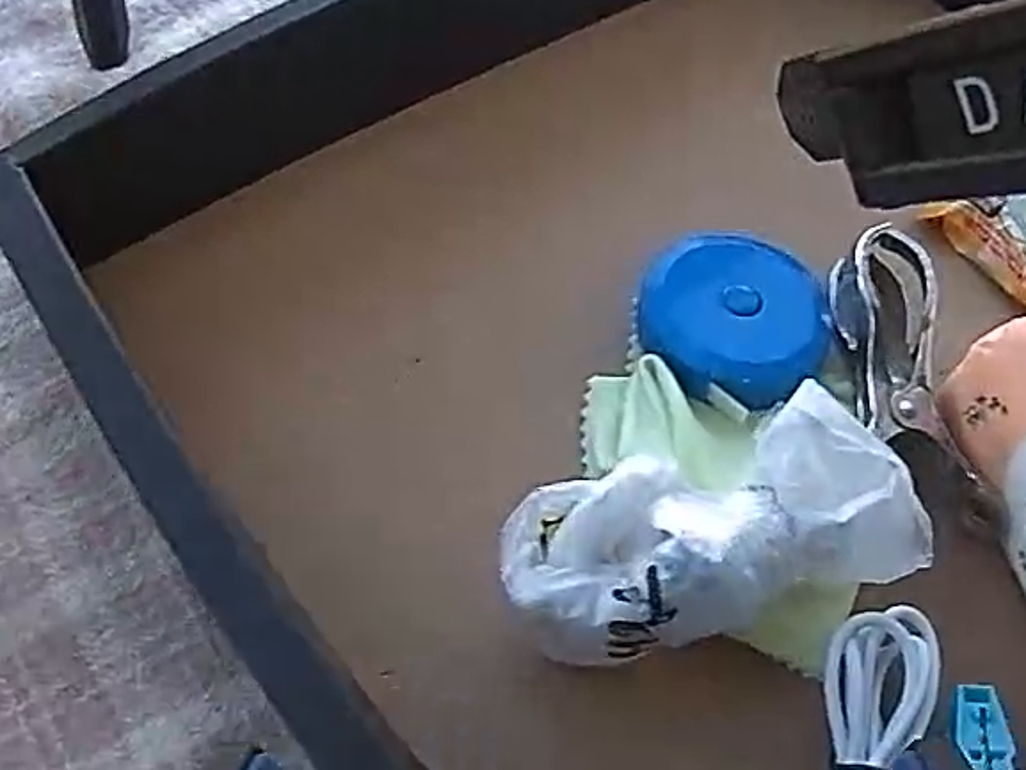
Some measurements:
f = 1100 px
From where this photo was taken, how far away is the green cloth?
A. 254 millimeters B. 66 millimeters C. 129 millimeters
A
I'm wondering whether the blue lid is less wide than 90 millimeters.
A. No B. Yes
B
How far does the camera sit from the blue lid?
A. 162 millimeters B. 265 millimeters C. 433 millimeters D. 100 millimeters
B
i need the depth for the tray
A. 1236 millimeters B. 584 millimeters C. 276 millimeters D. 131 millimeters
C
